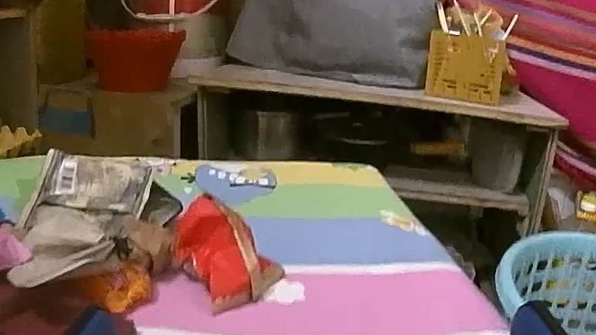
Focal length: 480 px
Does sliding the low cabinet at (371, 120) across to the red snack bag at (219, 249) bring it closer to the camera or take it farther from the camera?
Closer.
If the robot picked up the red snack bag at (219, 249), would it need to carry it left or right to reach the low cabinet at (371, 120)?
Right.
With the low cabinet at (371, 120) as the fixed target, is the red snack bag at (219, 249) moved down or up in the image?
Up.
